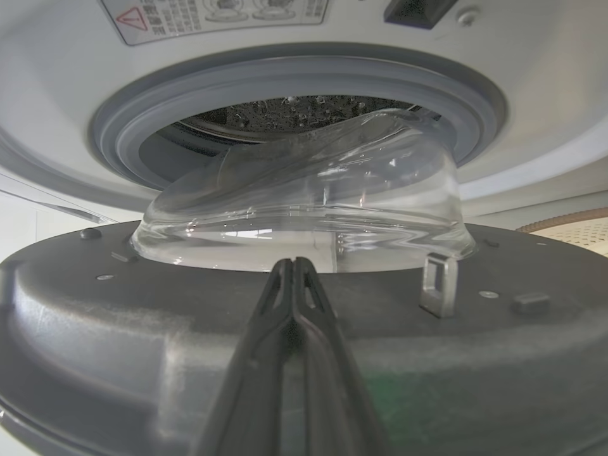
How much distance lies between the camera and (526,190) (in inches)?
15.48

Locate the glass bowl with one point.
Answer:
(303, 209)

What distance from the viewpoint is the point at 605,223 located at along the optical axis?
1.189 feet

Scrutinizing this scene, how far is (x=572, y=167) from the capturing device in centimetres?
27.4

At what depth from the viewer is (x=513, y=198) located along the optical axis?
0.426m

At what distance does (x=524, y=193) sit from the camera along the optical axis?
0.406 m

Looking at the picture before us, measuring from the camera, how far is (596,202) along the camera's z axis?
37.0 centimetres
